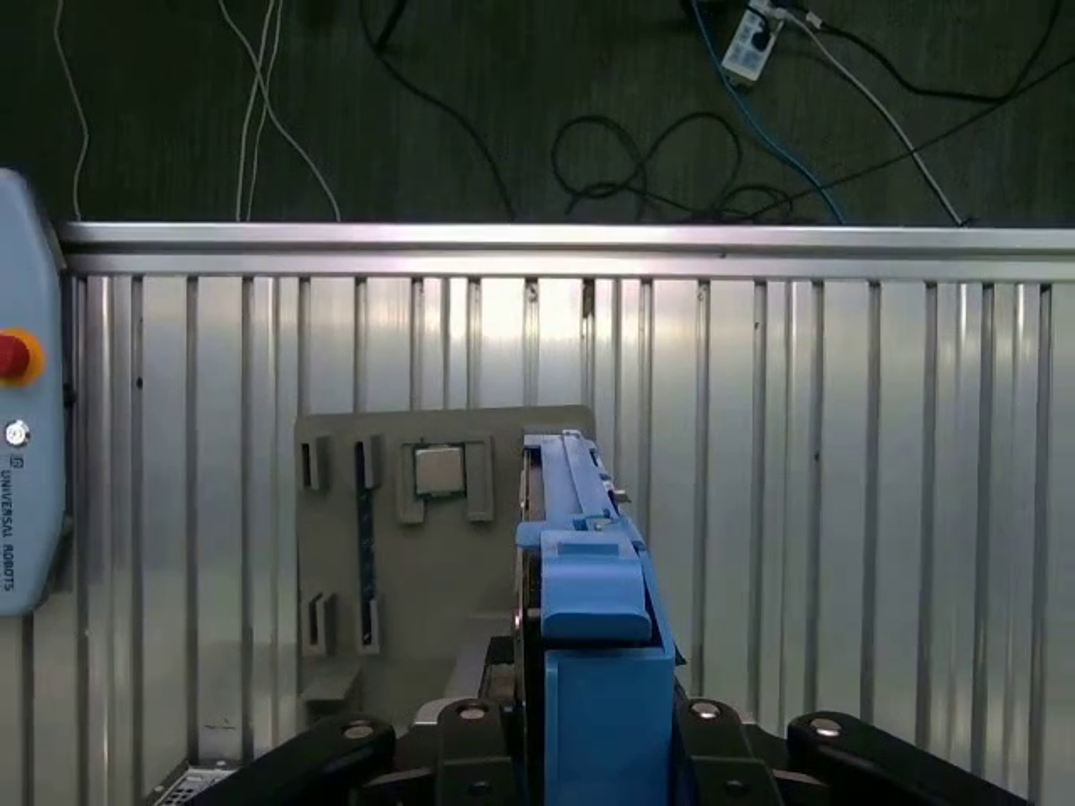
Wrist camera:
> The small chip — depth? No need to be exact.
45 cm.
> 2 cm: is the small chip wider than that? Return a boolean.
True
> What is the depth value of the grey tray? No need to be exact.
46 cm.
